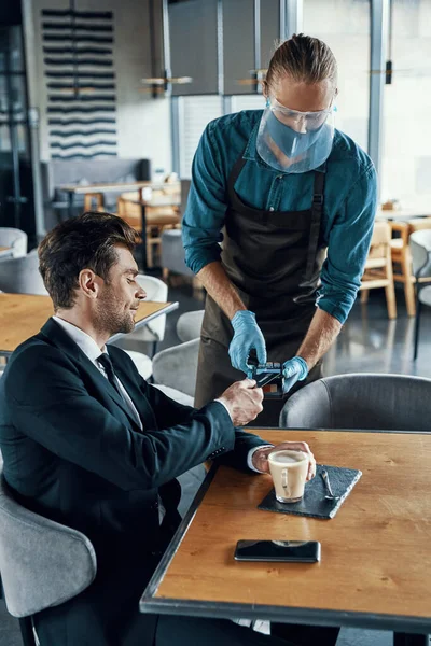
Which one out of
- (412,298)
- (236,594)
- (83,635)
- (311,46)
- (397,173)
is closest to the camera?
(236,594)

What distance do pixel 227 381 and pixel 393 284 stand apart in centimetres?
535

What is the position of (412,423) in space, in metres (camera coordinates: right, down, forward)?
(0.55, 0.28, 2.18)

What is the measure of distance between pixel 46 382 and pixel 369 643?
1.35 m

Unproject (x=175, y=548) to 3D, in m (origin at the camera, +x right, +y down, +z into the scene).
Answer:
(-0.07, 0.39, 1.35)

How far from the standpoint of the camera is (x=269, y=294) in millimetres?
2287

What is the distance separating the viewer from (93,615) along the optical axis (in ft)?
4.80

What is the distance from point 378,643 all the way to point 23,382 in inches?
54.9

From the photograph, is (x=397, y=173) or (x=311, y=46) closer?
(x=311, y=46)

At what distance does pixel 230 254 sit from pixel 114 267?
0.71 meters

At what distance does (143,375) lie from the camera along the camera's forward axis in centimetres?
330

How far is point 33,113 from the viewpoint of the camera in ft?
37.7

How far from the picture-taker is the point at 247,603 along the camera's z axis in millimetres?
1167

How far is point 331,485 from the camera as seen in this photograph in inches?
62.4

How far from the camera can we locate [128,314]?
1.71 metres

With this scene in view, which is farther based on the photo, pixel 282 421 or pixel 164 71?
pixel 164 71

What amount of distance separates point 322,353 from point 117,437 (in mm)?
859

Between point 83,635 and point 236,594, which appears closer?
point 236,594

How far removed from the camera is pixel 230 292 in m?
2.23

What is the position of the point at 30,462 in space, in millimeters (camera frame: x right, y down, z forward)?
(-359, 271, 1519)

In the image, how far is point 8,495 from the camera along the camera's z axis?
153cm

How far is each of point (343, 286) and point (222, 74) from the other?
7.26 metres

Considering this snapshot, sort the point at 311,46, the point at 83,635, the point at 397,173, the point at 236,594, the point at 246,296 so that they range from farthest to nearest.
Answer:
the point at 397,173, the point at 246,296, the point at 311,46, the point at 83,635, the point at 236,594
